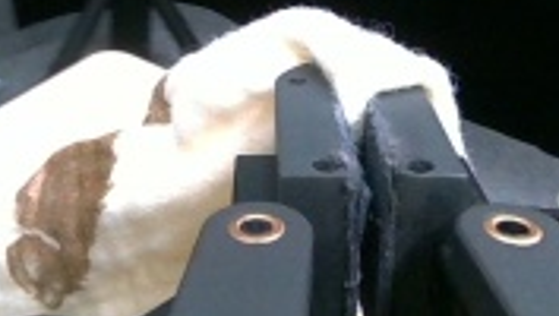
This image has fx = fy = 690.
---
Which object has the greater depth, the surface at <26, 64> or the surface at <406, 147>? the surface at <26, 64>
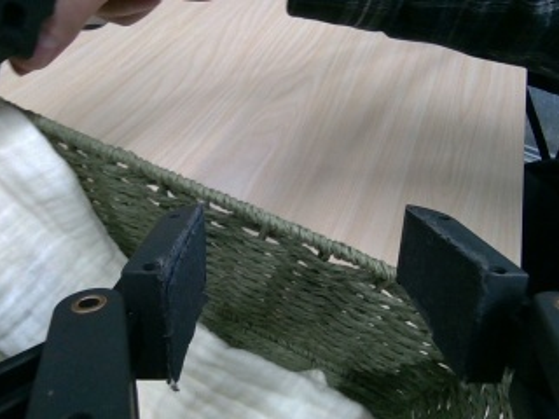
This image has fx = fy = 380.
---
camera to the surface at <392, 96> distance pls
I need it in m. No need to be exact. 0.4 meters
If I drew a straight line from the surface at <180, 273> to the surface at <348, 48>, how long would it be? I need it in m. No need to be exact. 0.5 meters
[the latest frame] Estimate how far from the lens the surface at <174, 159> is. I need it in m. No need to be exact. 0.3 meters
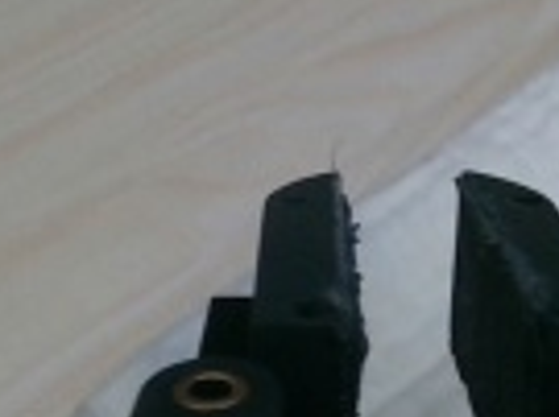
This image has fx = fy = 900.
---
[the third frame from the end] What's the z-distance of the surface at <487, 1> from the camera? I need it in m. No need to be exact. 1.2 meters
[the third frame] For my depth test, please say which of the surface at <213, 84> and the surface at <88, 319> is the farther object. the surface at <213, 84>
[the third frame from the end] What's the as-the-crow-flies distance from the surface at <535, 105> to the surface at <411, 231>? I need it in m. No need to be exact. 1.3 meters
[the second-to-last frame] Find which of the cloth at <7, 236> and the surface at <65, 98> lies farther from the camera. the surface at <65, 98>
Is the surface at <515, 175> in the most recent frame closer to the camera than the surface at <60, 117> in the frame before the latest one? yes
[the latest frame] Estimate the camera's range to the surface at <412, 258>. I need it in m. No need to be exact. 0.2 meters
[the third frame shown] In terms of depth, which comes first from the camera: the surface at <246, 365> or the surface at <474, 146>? the surface at <246, 365>
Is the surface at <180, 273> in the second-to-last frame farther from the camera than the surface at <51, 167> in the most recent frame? no
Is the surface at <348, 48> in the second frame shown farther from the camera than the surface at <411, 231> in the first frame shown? yes
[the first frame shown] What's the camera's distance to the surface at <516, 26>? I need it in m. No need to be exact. 1.2 meters
